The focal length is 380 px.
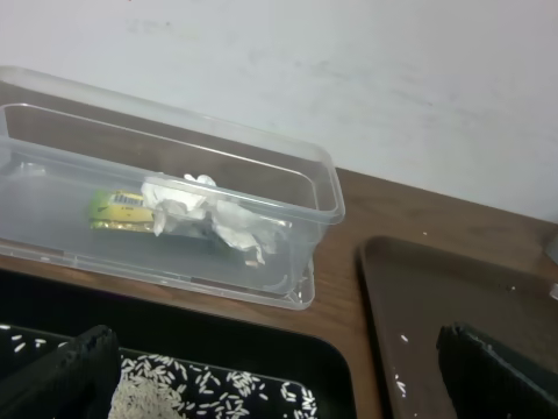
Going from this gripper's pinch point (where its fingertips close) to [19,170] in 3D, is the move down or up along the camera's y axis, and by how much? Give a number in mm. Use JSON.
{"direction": "up", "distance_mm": 61}

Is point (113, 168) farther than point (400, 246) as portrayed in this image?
No

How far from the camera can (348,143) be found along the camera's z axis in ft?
2.025

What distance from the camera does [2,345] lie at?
0.237 meters

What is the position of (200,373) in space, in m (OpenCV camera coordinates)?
(-0.054, 0.112, 0.258)

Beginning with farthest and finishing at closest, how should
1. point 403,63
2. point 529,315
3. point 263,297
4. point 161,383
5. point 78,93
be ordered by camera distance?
point 403,63
point 529,315
point 78,93
point 263,297
point 161,383

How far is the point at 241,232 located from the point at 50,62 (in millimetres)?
469

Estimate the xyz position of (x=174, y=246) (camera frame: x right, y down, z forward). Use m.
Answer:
(-0.084, 0.030, 0.304)

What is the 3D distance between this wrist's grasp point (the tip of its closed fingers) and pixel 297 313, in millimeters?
244

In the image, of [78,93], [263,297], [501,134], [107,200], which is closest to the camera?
[107,200]

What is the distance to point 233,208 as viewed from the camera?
278mm

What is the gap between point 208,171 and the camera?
41.2 cm

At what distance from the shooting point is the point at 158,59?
1.808 ft

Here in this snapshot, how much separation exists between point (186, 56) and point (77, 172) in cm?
35.0

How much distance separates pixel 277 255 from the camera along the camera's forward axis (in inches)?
12.21

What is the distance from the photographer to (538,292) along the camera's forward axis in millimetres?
470

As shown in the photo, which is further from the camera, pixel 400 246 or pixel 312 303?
pixel 400 246

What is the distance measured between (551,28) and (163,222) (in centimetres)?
58.7

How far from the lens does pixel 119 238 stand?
0.979 ft

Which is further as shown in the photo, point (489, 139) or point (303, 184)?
point (489, 139)

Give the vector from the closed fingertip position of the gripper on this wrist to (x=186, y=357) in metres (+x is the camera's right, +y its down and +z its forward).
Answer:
(-0.063, 0.070, 0.169)

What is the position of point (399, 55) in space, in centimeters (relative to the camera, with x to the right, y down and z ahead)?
(17.4, -22.3, 54.6)

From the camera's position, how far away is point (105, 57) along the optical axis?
1.804 feet

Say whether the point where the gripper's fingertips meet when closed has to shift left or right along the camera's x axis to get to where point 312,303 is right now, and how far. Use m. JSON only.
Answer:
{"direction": "right", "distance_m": 0.032}

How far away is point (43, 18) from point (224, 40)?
25.5 centimetres

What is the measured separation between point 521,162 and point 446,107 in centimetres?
17.3
